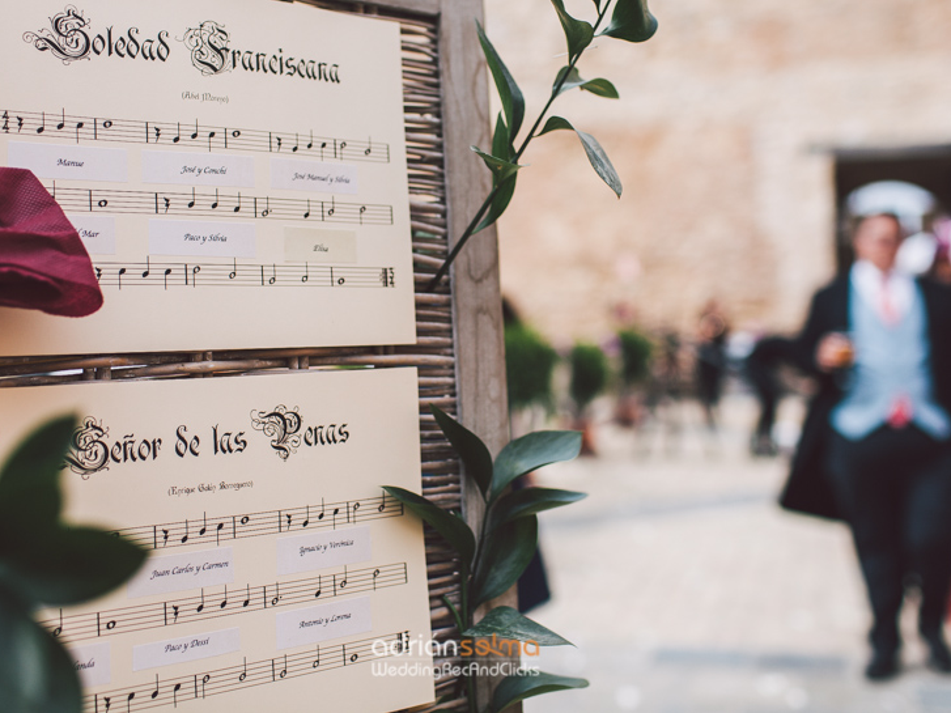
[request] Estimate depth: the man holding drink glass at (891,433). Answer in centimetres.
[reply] 454.1 centimetres.
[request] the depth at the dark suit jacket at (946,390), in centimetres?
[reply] 460.6 centimetres.
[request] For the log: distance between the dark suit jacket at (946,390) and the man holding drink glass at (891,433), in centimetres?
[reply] 27.8 centimetres.
